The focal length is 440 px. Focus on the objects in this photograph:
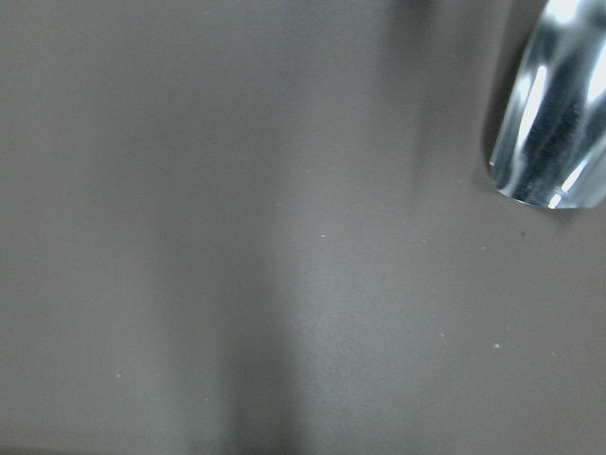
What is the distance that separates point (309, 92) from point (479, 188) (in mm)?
126

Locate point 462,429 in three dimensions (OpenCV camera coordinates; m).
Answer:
(0.113, 0.146, 0.313)

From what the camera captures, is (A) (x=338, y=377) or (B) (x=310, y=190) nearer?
(B) (x=310, y=190)

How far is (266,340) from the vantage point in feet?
1.006

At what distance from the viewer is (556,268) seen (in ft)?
0.953

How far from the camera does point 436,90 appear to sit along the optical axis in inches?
10.78

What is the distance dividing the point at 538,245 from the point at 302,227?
0.512ft

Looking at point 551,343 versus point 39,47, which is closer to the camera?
point 39,47

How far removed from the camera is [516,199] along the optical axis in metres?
0.275

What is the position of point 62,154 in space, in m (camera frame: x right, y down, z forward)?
(-0.160, -0.048, 0.290)

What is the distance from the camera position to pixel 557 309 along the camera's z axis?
0.968 ft

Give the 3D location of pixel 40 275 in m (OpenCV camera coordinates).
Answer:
(-0.184, 0.034, 0.304)

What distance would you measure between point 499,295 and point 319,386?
13.9 cm

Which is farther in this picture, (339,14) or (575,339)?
(575,339)

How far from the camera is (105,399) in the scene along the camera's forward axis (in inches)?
12.52

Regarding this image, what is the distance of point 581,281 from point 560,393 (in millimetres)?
82

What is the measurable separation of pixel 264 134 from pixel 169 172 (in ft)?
0.225

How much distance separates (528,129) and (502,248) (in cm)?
7.9

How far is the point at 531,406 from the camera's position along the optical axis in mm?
308

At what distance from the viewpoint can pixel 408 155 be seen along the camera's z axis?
28.1 centimetres

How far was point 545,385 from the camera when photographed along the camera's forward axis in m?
0.305
